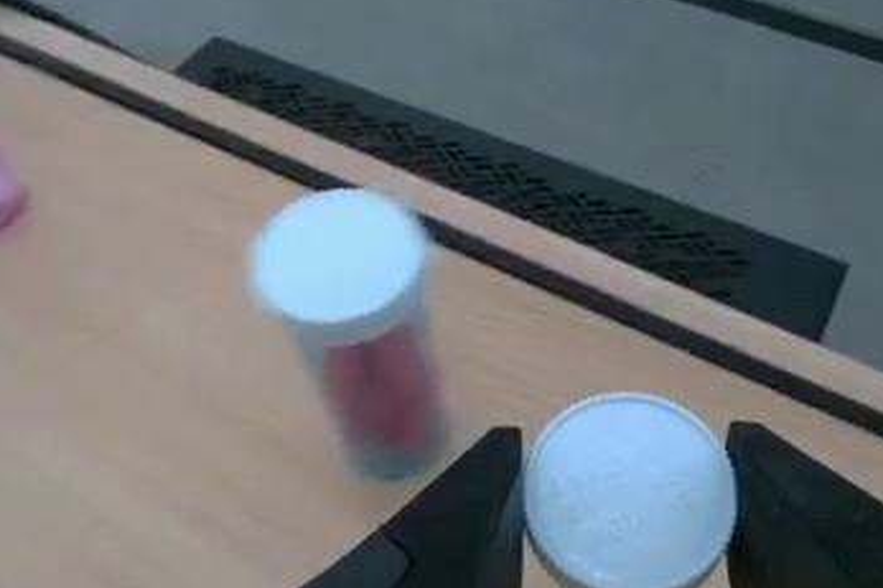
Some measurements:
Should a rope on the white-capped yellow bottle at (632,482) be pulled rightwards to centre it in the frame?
no
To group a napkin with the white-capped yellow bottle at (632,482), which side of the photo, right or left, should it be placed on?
right
